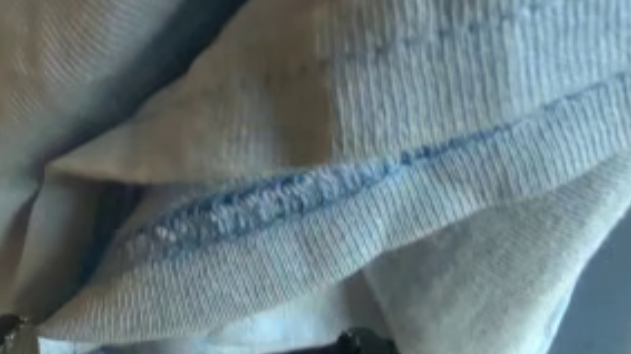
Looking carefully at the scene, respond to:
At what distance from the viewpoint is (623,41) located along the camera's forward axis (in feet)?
0.226

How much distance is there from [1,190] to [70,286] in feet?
0.064

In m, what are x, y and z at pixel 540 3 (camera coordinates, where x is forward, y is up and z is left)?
(0.066, 0.015, -0.019)

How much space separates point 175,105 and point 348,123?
0.072ft

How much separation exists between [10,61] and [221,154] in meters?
0.031

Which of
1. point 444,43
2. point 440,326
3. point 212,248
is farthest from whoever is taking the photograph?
point 440,326

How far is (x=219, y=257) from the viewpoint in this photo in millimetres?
90

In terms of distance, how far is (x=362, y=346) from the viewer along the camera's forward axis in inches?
3.50

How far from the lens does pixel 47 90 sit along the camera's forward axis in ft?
0.279

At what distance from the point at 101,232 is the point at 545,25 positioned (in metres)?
0.066

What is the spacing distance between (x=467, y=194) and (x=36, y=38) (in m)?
0.053

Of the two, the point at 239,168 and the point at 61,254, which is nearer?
the point at 239,168

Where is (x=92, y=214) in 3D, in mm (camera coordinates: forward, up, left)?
(100, -6, 32)

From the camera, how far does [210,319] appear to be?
9.6cm

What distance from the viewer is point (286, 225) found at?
0.087 m

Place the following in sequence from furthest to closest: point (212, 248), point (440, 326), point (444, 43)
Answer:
point (440, 326) > point (212, 248) > point (444, 43)

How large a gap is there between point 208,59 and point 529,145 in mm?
35

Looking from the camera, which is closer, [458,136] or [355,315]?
[458,136]

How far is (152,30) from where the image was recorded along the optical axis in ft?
0.269

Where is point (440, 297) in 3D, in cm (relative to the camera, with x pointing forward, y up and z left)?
(12.5, -1.9, -1.9)

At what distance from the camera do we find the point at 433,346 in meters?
0.130

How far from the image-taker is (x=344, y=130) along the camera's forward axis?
7.2cm
